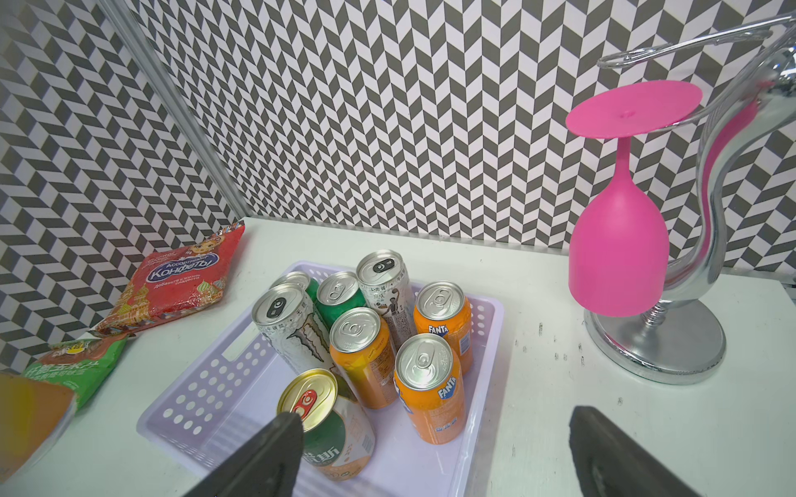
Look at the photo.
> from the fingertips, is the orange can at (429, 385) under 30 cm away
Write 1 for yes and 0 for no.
1
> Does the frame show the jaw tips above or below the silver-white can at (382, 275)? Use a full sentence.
The jaw tips appear below the silver-white can at (382, 275) in the frame.
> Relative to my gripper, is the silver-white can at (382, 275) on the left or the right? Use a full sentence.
With the gripper as reference, the silver-white can at (382, 275) sits to the left.
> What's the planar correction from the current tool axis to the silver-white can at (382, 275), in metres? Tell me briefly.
Move the gripper 0.042 m left and 0.061 m down.
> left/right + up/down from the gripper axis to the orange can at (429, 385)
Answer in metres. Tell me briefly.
Shift 0.007 m right and 0.111 m down.
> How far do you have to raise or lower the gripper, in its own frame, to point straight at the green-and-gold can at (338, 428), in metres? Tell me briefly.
It's 0.148 m down in the gripper's frame.
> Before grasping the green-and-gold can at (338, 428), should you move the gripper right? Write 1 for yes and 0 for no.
0
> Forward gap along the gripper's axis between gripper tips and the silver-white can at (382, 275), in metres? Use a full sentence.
Along the gripper's pointing direction, the silver-white can at (382, 275) lies ahead of the fingertips by 0.201 m.
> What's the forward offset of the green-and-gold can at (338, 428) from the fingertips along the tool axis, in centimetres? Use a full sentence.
The approach depth from the fingertips to the green-and-gold can at (338, 428) is about 9.5 cm.
